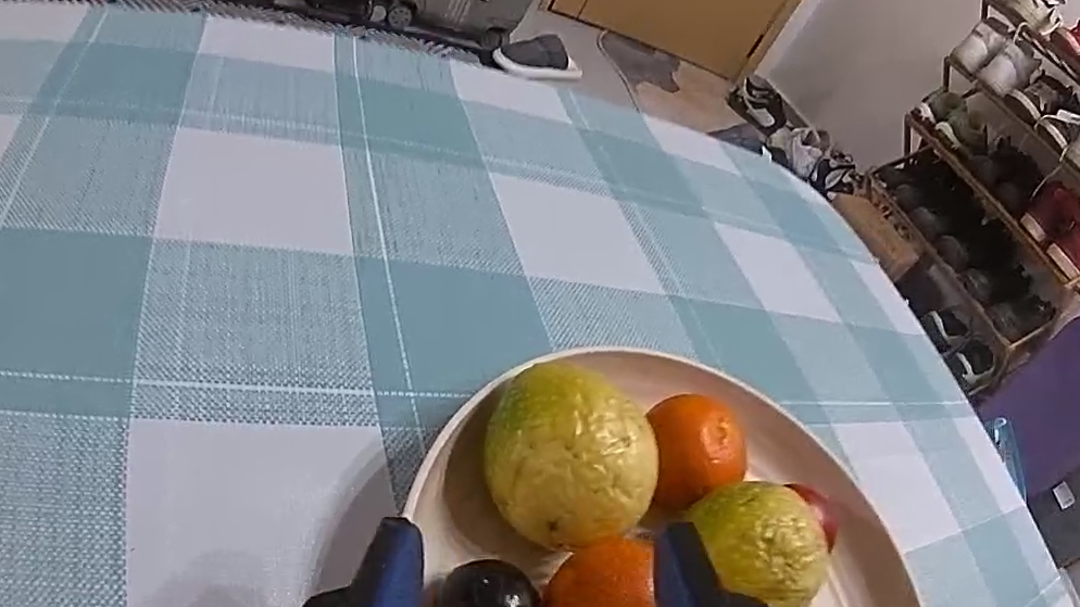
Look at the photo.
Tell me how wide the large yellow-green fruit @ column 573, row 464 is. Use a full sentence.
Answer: The width across the large yellow-green fruit @ column 573, row 464 works out to 0.05 m.
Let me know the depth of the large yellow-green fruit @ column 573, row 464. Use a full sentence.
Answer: In this image, the depth of the large yellow-green fruit @ column 573, row 464 is roughly 0.17 m.
